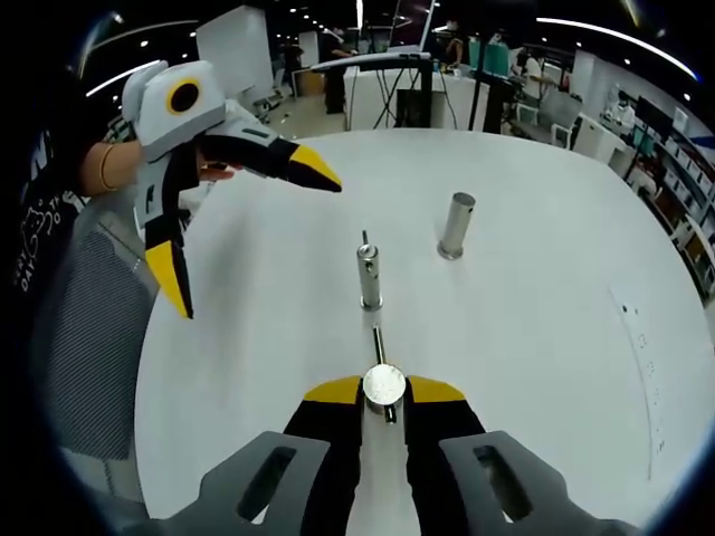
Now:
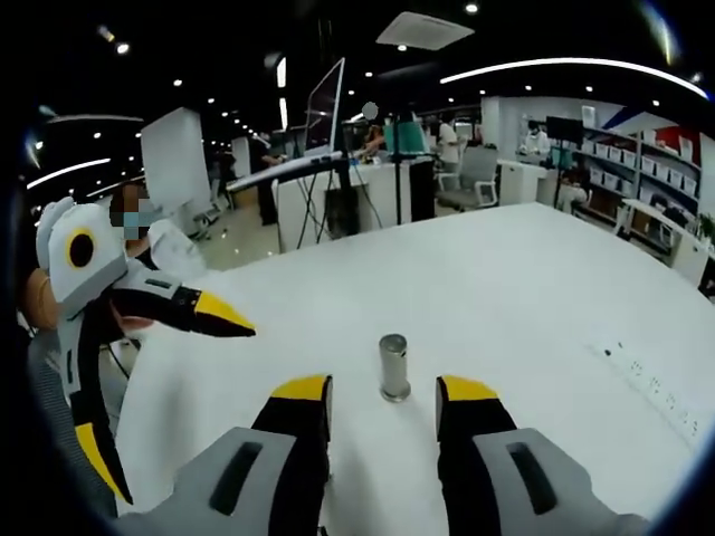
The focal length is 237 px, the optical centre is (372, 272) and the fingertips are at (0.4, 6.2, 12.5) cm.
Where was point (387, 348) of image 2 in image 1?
[459, 200]
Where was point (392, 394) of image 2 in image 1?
[447, 251]
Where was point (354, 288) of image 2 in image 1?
[427, 168]
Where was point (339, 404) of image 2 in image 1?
[395, 250]
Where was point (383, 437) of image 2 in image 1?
[431, 284]
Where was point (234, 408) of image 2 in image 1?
[295, 251]
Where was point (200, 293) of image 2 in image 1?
[297, 145]
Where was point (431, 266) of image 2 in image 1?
[498, 171]
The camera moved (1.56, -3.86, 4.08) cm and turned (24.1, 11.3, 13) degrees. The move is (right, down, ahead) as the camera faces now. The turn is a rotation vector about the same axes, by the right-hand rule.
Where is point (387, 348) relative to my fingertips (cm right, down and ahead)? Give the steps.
Same point in image 1: (459, 200)
Lens distortion: too large to triangulate
Depth by eye ≈ 15.2 cm
Right of the camera = (x − centre x) × depth / focal length = (387 − 372) × 15.2 / 237 = 1.0 cm
Down from the camera = (y − centre y) × depth / focal length = (348 − 272) × 15.2 / 237 = 4.9 cm
Offset = (right, down, depth) − fingertips = (1.0, 4.9, 15.2) − (0.4, 6.2, 12.5) = (0.6, -1.3, 2.7) cm
Between the fingers? no
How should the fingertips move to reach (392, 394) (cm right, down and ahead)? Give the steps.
Same point in image 1: (447, 251)
Lens distortion: too large to triangulate
Depth by eye ≈ 17.6 cm
Right of the camera ≈ 1.7 cm
Down from the camera ≈ 10.0 cm
Offset = (right, down, depth) − fingertips = (1.7, 10.0, 17.6) − (0.4, 6.2, 12.5) = (1.3, 3.8, 5.1) cm
Between the fingers? no
